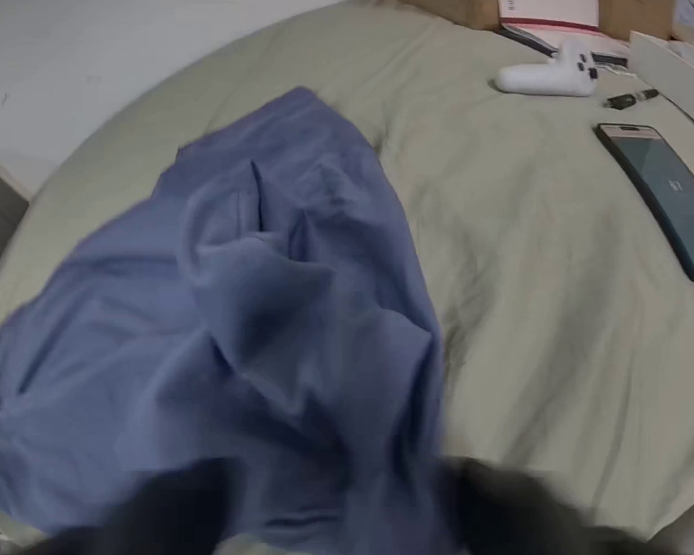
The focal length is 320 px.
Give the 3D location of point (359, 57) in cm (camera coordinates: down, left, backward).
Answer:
(-31.0, -1.9, -38.5)

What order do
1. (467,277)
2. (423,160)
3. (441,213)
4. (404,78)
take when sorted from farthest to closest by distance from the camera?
1. (404,78)
2. (423,160)
3. (441,213)
4. (467,277)

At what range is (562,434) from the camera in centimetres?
11.2

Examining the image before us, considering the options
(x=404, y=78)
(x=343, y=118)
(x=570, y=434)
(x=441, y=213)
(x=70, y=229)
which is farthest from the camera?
(x=70, y=229)

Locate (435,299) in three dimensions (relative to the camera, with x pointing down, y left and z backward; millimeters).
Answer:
(11, -47, -167)

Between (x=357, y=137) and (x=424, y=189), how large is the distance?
0.086 metres

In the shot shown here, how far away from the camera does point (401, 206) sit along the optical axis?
0.679ft

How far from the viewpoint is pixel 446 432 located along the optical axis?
128 mm

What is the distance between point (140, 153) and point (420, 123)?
45.5cm

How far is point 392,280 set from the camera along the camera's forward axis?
17.9 cm

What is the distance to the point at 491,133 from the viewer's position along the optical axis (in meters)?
0.231

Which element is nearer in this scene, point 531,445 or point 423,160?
point 531,445

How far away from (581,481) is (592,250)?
130 mm

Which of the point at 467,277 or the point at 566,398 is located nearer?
the point at 566,398

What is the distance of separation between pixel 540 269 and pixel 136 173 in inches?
19.83

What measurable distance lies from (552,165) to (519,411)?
0.593 ft

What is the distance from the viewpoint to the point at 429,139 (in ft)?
0.790

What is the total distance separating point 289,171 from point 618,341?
25.4 cm

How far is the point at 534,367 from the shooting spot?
0.133 metres

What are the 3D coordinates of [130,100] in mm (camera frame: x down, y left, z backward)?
(-638, 717, -827)

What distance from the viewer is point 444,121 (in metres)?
0.251

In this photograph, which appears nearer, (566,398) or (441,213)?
(566,398)

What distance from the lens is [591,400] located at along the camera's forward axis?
0.381 feet
